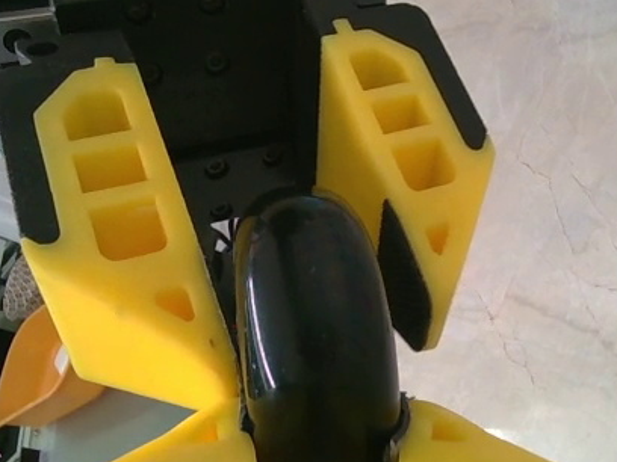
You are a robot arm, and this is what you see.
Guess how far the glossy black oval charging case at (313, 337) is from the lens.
approximately 73 millimeters
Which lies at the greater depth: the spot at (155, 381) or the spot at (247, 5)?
the spot at (247, 5)
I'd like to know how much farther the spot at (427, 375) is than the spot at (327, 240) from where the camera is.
approximately 330 millimeters
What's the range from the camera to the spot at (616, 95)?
approximately 385 millimeters
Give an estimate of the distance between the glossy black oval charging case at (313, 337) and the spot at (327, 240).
approximately 13 millimeters
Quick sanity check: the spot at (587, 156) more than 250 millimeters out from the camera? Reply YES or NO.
YES
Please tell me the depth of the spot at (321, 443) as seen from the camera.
approximately 73 millimeters
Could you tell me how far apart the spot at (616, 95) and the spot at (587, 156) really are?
approximately 46 millimeters
